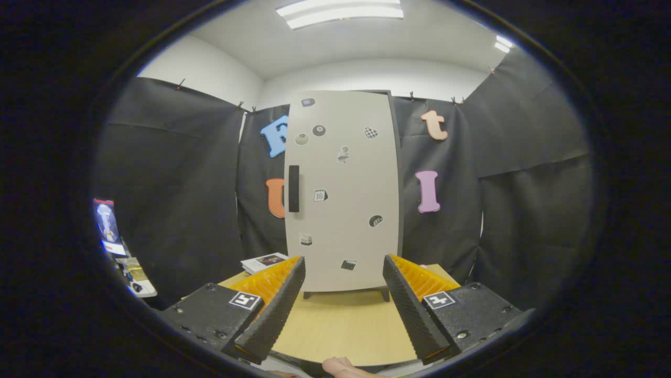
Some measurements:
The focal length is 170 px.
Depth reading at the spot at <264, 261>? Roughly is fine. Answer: 739 mm
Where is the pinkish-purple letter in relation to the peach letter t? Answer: The pinkish-purple letter is below the peach letter t on the dark curtain.
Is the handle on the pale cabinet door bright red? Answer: No, the handle on the pale door is black.
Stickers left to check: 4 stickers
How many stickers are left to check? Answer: 4 stickers
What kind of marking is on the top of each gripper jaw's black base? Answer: Each one has a square black-and-white marker on it.
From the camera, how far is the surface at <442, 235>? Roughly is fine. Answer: 945 mm
